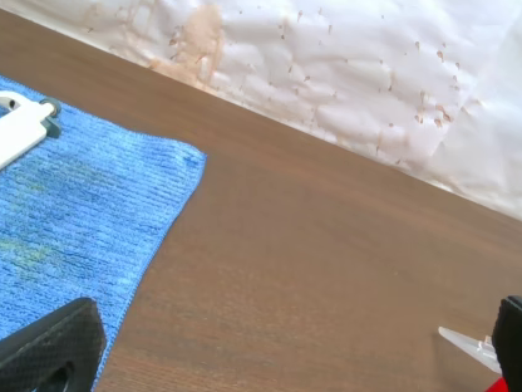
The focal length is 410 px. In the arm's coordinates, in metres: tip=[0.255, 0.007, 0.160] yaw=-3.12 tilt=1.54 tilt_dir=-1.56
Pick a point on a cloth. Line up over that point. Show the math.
Cloth: pixel (34, 258)
Going straight down, the gripper lands: below the image
Error right in the image ≈ -0.124 m
Error up in the image ≈ 0.132 m
Image right, in the arm's axes = (cos(yaw), sin(yaw)) = (cos(-3.12), sin(-3.12)) = (-1.000, -0.022)
Image up, in the arm's axes = (-sin(yaw), cos(yaw)) = (0.022, -1.000)
Move = error right × image right + error up × image up = -0.124 × (-1.000, -0.022) + 0.132 × (0.022, -1.000) = (0.127, -0.129) m
Target = tip + move = (0.255, 0.007) + (0.127, -0.129) = (0.382, -0.122) m
Distance to move = √(0.127² + (-0.129)²) = 0.181 m
Lined up before the move (within 0.02 m)? 0.181 ≥ 0.02, so no
